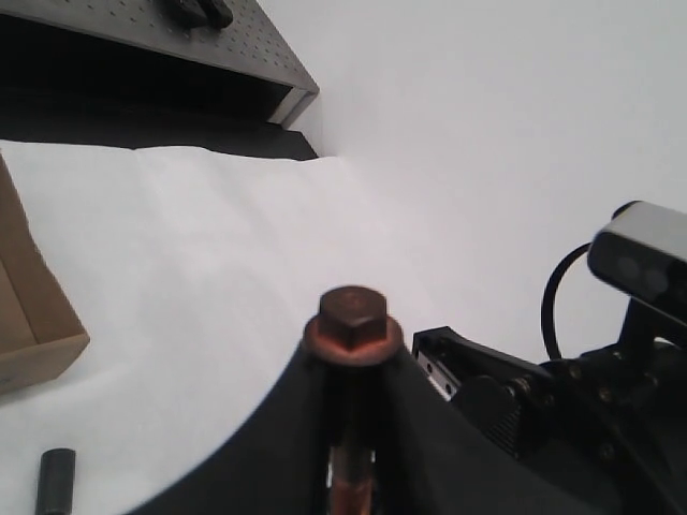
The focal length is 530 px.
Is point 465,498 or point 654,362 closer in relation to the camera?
point 465,498

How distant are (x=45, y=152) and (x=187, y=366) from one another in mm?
208

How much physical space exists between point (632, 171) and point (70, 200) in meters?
0.562

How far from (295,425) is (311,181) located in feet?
2.144

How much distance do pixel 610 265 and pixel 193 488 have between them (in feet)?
0.571

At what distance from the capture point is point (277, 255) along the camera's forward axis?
571 mm

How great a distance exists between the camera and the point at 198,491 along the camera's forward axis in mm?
62

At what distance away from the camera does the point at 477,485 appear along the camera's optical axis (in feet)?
0.212

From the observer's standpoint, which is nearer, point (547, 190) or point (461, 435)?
point (461, 435)

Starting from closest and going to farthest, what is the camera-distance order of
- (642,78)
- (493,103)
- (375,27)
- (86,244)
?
(86,244) → (642,78) → (493,103) → (375,27)

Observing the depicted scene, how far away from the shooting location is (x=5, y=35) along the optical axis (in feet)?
1.414

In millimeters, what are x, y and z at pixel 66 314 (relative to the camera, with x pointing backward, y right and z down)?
(-319, -166, 48)

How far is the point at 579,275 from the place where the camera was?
63.2cm

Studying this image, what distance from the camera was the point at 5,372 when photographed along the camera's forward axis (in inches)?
10.96

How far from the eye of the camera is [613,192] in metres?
0.602

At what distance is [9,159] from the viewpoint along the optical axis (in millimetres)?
406

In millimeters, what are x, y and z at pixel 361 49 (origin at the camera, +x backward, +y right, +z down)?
(-759, 24, -264)

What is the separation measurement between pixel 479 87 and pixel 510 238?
0.195m

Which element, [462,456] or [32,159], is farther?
[32,159]

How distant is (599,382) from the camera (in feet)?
0.629

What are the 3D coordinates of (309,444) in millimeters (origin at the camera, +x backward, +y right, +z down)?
(-75, -5, 30)

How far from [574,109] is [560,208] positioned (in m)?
0.115

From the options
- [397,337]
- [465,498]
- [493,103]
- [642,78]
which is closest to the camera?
[465,498]
